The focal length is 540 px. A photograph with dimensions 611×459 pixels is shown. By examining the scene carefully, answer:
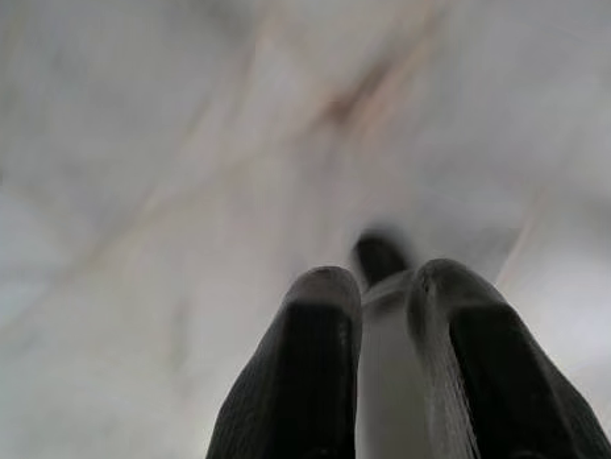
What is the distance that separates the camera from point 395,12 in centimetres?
64.8

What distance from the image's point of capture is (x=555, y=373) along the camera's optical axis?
0.213ft

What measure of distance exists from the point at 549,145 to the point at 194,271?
0.486 metres

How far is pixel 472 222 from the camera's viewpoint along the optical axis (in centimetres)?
64.4

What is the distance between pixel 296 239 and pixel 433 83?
10.13 inches

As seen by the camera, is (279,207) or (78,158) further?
(78,158)

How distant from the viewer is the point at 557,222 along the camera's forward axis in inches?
24.48

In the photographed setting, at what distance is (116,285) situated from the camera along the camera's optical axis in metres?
0.793

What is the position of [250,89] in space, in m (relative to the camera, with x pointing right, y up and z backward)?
(-0.070, 0.182, -0.704)

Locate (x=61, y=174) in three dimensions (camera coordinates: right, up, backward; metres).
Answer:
(-0.374, 0.083, -0.845)

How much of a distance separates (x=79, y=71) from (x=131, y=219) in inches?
10.07

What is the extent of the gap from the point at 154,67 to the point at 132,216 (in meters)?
0.219

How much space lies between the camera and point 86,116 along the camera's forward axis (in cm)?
84.2

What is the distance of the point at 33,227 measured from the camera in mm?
849

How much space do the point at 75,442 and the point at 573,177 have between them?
80.4cm

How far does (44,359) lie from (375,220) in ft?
1.829

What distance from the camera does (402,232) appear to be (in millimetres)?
662

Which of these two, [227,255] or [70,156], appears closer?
[227,255]

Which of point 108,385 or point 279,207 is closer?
point 279,207

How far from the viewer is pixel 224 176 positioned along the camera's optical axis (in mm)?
720

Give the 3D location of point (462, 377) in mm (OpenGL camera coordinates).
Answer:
(19, -18, -64)
